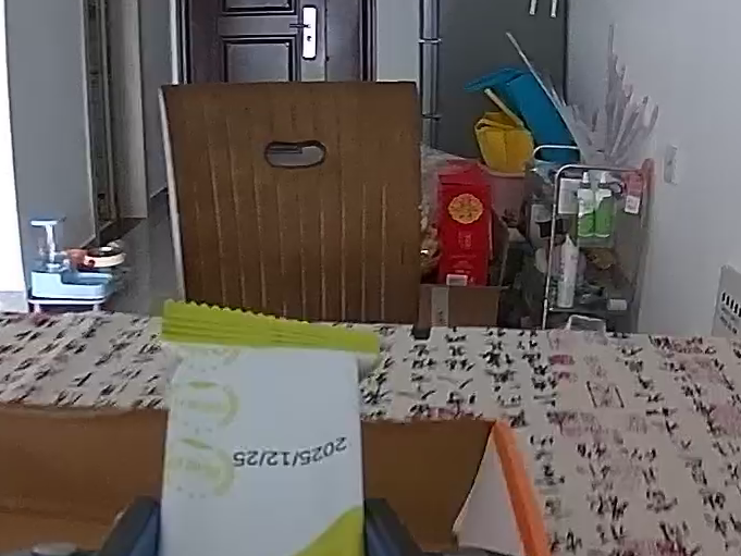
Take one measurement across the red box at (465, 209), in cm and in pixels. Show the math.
Physical size ≈ 28.8 cm
Endpoints: (465, 167), (465, 284)
Apparent size = 284 − 167 = 117 px
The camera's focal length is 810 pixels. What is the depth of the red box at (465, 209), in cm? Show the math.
Distance from the camera = focal length × physical size / apparent size = 810 × 28.8 / 117 = 199.4 cm
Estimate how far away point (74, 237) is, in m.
3.351
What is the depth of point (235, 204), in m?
1.183
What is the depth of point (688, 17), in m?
1.537
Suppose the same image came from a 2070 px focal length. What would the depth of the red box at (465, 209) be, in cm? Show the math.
Distance from the camera = focal length × physical size / apparent size = 2070 × 28.8 / 117 = 509.5 cm
